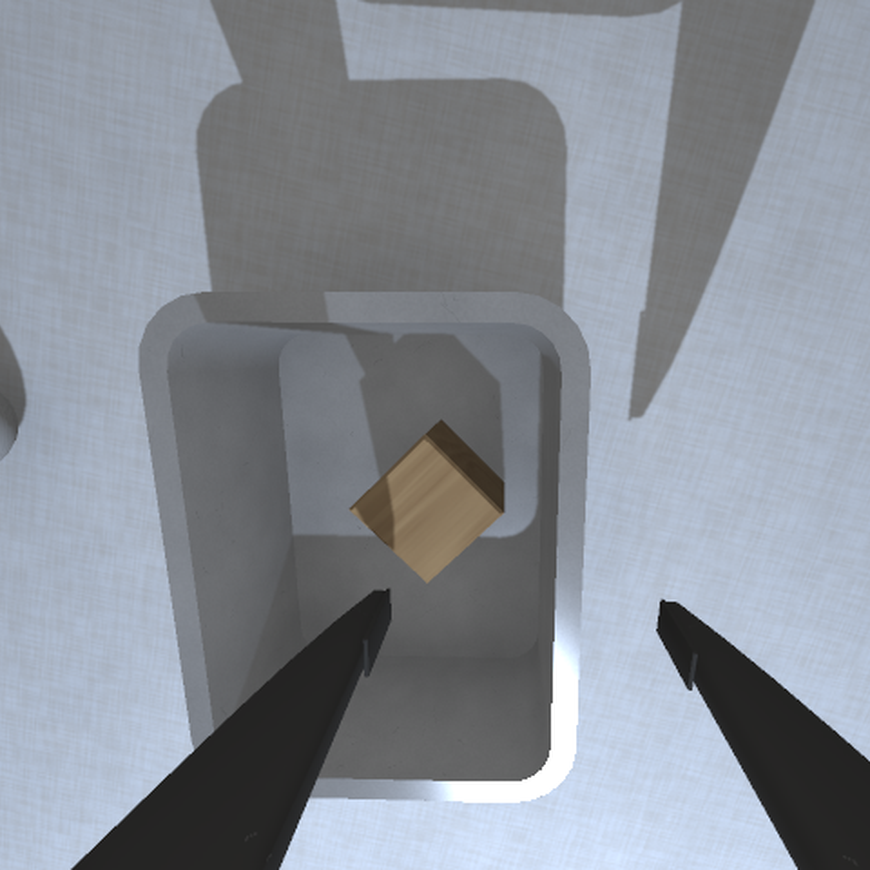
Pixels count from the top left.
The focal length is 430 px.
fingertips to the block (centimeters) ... 2.9 left, then 2.8 up, then 1.5 forward
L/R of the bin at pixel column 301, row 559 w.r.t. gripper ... left
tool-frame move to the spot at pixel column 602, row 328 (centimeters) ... 3.1 right, then 8.3 up, then 5.4 forward
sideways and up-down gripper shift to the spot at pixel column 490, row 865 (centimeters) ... 1.2 left, then 17.0 down
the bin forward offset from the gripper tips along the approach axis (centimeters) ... 5.0
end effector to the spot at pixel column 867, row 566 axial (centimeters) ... 5.0
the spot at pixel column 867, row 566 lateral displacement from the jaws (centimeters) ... 14.4 right
